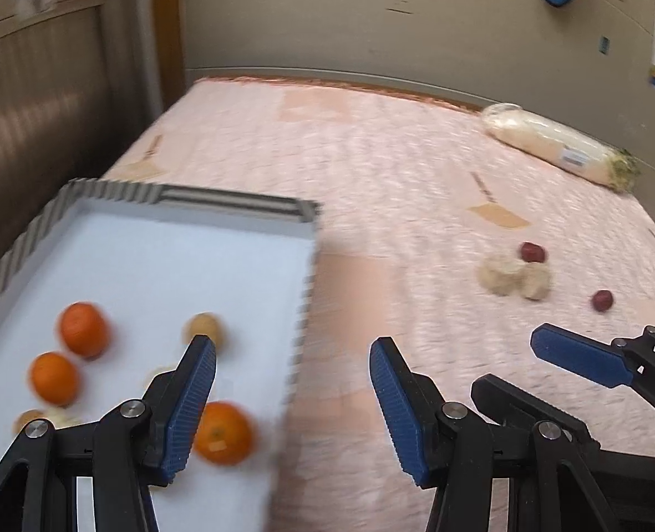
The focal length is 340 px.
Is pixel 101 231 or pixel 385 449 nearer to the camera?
pixel 385 449

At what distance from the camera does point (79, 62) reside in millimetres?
347

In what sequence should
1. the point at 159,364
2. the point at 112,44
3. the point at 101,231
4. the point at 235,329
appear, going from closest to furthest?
1. the point at 159,364
2. the point at 235,329
3. the point at 101,231
4. the point at 112,44

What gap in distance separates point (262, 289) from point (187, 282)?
5.3cm

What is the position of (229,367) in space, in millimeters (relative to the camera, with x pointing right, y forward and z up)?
(-55, 184, -58)

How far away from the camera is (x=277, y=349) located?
19.6cm

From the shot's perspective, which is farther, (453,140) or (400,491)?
(453,140)

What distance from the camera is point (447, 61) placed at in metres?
0.632

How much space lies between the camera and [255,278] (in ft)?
0.758

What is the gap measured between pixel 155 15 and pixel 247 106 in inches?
13.24

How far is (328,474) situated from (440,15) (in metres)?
0.794

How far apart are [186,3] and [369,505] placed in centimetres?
85.4

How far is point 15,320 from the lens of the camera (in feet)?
0.560

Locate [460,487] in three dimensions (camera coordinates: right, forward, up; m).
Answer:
(0.028, 0.055, -0.044)

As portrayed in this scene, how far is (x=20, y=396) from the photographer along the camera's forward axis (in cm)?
13.7

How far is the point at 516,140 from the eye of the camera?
0.450 meters

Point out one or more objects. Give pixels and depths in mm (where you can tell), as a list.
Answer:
- pink bed (350, 150): 379 mm
- pale round fruit (202, 329)
- tray (207, 203): 247 mm

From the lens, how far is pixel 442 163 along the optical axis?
0.389 meters
